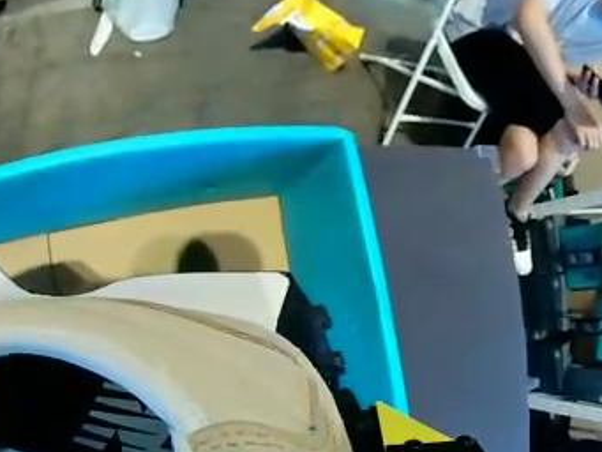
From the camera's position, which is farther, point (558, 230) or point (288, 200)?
point (558, 230)

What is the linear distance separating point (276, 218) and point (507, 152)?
842 millimetres

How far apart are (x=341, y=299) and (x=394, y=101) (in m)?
1.346

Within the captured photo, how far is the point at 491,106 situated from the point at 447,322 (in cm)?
85.1

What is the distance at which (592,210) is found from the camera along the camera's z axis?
3.456ft

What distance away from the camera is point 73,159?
0.529 feet

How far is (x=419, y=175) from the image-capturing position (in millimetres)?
420

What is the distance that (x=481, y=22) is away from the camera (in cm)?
87.0

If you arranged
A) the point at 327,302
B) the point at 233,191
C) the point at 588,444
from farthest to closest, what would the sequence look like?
1. the point at 588,444
2. the point at 233,191
3. the point at 327,302

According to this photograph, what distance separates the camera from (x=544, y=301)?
114.1 centimetres

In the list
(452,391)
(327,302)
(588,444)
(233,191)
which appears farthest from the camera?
(588,444)

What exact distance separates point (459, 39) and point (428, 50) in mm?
112

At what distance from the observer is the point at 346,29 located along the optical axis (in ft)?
3.919

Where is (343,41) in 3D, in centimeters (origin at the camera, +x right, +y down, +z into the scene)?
(13.1, -65.7, 119.7)

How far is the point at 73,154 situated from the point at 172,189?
9.5cm

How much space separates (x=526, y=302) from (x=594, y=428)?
0.843 metres

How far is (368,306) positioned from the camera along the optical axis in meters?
0.215

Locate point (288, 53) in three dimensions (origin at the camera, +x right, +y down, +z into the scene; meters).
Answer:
(-0.060, -0.647, 1.293)

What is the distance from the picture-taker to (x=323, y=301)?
0.899ft

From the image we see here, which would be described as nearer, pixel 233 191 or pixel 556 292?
pixel 233 191

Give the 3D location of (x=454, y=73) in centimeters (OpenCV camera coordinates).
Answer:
(44.2, -47.1, 98.1)

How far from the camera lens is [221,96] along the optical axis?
3.843 feet

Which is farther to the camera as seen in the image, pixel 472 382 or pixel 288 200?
pixel 472 382
